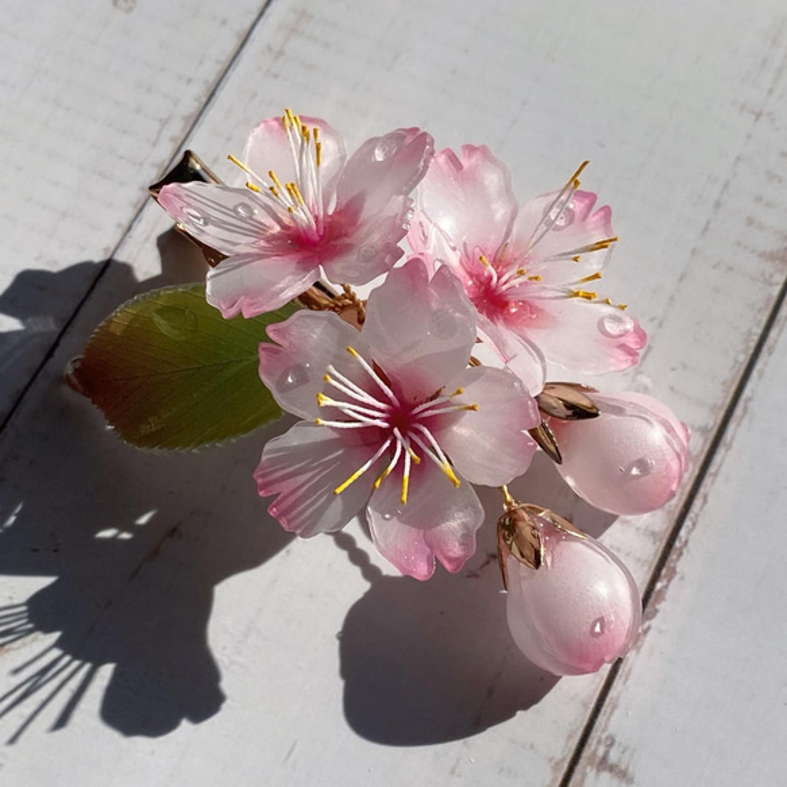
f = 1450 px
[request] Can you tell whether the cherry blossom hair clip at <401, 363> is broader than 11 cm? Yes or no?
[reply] no
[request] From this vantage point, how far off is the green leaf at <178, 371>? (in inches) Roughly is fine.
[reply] 7 in
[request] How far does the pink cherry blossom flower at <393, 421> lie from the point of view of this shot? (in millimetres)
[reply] 158 mm
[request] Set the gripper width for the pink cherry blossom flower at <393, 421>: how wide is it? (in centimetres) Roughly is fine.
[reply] 3 cm
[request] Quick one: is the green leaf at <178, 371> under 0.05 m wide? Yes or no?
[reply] yes
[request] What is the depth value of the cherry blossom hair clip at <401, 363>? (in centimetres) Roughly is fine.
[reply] 16 cm
